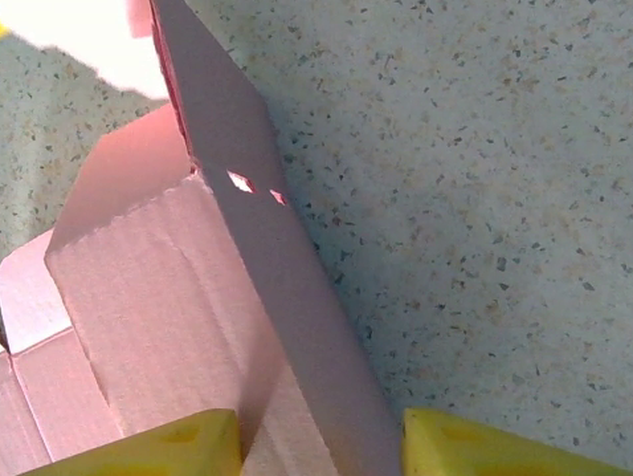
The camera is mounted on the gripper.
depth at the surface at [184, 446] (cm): 7.5
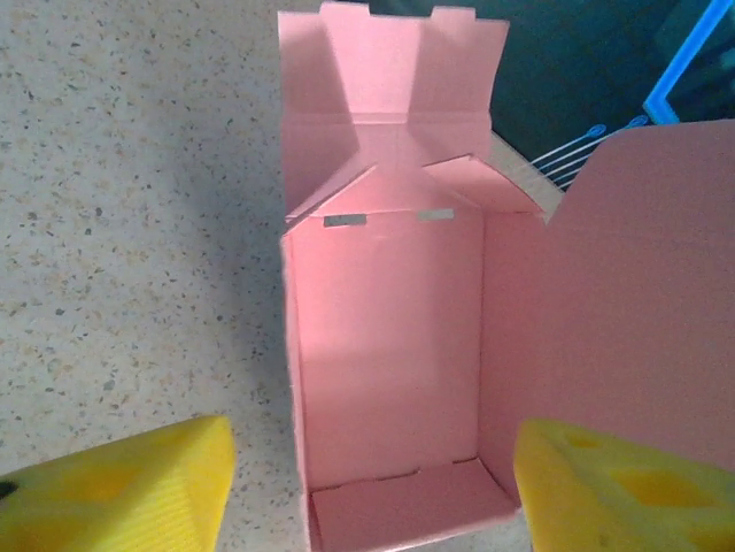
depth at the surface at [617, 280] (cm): 15.9
